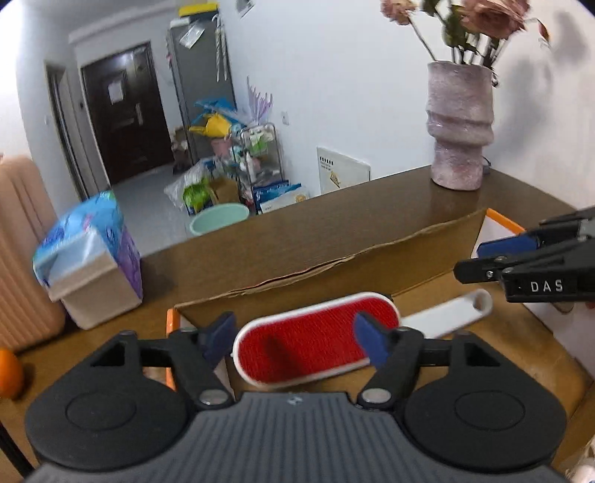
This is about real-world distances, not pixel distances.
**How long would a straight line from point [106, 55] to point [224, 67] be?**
2.44 metres

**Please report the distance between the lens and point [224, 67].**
2.27 metres

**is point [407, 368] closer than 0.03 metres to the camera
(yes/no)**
no

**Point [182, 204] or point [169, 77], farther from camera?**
point [169, 77]

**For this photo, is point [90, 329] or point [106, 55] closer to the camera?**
point [90, 329]

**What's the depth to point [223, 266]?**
0.35 metres

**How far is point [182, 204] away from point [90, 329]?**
2.23 metres

